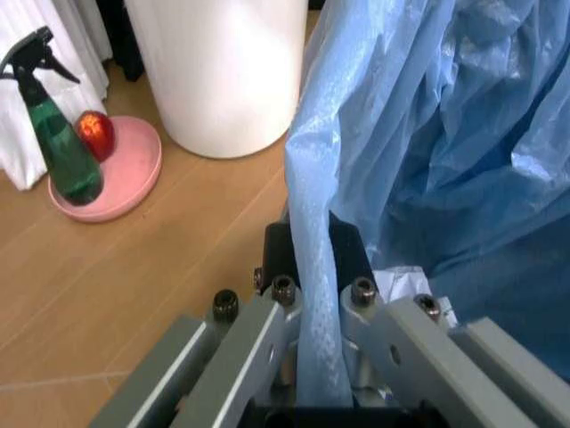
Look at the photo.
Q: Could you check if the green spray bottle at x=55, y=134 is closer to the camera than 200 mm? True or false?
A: false
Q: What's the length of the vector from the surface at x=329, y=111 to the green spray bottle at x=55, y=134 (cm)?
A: Roughly 56.6 cm in a straight line.
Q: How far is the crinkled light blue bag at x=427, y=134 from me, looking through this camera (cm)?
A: 18.7 cm, roughly.
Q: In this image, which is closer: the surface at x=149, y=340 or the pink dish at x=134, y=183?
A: I'd say the surface at x=149, y=340.
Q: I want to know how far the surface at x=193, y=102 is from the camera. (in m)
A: I'd say 0.553 m.
